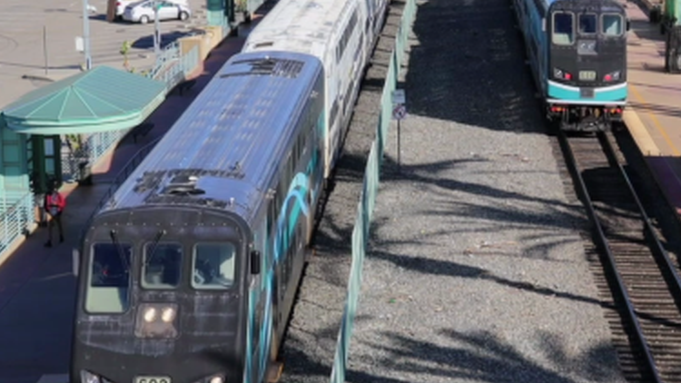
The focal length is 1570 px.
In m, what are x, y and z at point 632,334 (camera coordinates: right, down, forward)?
(4.81, 2.36, 25.69)

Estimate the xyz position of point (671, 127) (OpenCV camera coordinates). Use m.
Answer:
(8.75, -1.68, 41.25)

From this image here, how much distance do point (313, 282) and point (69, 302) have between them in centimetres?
429

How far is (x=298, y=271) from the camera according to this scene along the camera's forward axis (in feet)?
83.5

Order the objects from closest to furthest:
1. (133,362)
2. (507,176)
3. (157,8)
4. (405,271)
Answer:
(133,362)
(405,271)
(507,176)
(157,8)

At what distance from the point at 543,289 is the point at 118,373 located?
11488mm

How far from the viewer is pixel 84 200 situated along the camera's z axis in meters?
34.6

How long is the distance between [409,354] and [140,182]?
6234 mm

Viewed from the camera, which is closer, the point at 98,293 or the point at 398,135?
the point at 98,293

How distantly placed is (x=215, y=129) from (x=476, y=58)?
30035 millimetres

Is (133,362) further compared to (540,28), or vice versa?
(540,28)

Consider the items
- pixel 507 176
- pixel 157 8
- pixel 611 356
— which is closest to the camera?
pixel 611 356

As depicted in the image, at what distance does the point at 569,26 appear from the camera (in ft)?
128

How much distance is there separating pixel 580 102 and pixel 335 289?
44.0 ft

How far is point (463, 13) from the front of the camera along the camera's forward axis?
6299cm

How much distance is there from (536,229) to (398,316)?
6.37 metres

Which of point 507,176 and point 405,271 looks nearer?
point 405,271

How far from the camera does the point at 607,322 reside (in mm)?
26473

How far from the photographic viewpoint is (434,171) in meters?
36.8

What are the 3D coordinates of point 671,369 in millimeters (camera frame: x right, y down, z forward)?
(5155, 2778, 24350)

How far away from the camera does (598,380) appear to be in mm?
23716

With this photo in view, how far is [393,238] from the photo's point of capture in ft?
103

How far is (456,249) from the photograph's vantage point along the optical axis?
100ft
